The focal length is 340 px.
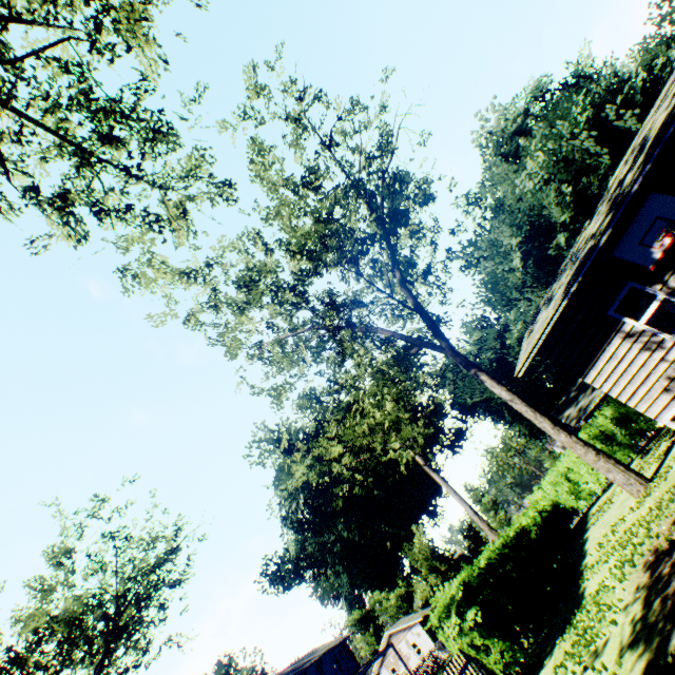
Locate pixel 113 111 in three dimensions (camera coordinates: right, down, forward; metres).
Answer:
(-5.21, -5.26, 7.84)

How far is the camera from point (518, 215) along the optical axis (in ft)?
95.3

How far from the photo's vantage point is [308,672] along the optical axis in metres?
33.9

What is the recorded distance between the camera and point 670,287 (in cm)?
884

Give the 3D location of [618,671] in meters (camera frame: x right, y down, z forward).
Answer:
(3.93, 4.66, 4.71)

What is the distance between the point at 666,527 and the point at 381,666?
5960 centimetres

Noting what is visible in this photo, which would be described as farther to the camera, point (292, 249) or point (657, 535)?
point (292, 249)

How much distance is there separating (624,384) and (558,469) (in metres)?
16.4

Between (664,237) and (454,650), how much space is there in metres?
11.5

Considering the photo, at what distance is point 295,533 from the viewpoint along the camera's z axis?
3831 cm

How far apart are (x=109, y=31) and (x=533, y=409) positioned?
716 inches

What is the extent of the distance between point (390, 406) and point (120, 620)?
31.5 metres

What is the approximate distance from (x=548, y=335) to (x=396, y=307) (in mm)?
14312

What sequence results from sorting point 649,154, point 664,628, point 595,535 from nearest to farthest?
point 664,628, point 649,154, point 595,535

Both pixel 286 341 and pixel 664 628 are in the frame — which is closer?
pixel 664 628

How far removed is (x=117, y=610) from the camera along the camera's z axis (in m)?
29.9

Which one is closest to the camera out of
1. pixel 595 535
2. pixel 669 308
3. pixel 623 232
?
pixel 623 232

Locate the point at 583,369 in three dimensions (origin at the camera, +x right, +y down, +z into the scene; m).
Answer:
(7.66, 1.00, 10.49)

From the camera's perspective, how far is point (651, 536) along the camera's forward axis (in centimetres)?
754

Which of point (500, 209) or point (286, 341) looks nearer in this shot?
point (286, 341)

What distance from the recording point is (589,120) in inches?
997

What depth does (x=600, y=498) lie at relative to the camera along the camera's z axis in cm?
2142

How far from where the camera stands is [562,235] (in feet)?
86.9
